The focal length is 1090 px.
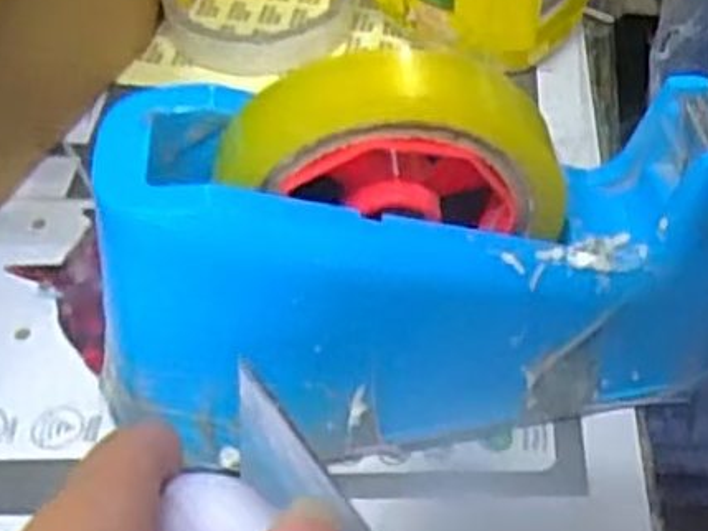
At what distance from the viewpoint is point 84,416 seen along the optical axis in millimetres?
388

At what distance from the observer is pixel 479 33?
48.3 cm

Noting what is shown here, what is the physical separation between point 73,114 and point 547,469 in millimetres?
260

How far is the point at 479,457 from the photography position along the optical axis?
367 millimetres

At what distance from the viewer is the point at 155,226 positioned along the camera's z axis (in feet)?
1.00

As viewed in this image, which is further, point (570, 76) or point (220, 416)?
point (570, 76)

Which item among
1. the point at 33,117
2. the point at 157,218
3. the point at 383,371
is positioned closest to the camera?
the point at 157,218

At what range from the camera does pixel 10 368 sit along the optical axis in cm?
40.4

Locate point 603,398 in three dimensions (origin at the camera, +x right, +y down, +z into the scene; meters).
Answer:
(0.085, 0.045, 0.368)

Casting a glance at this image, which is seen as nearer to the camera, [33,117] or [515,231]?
[515,231]

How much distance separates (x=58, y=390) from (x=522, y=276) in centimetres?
16.6

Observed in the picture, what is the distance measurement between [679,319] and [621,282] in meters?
0.03

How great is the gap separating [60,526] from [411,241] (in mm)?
160

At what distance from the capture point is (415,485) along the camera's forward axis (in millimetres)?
361

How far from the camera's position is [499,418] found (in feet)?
1.20

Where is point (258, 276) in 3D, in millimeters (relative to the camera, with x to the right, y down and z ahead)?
(-26, 3, 313)

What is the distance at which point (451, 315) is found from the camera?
331mm

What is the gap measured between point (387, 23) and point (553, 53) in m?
0.08

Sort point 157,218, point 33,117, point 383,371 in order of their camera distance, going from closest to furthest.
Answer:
point 157,218 → point 383,371 → point 33,117

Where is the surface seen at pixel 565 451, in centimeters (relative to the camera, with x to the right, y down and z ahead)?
(7.1, 6.3, 36.9)

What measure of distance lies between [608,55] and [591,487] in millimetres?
247

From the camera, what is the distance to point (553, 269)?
1.081 ft
